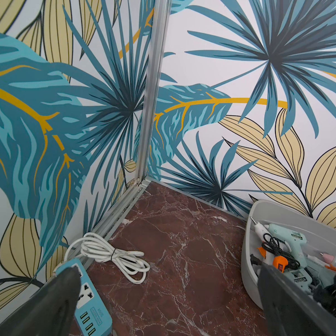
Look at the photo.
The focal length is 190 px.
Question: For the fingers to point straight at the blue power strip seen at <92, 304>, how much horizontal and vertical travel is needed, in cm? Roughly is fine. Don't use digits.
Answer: Left fifteen centimetres; down thirty centimetres.

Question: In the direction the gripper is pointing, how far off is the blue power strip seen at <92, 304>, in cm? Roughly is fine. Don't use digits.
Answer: Fifteen centimetres.

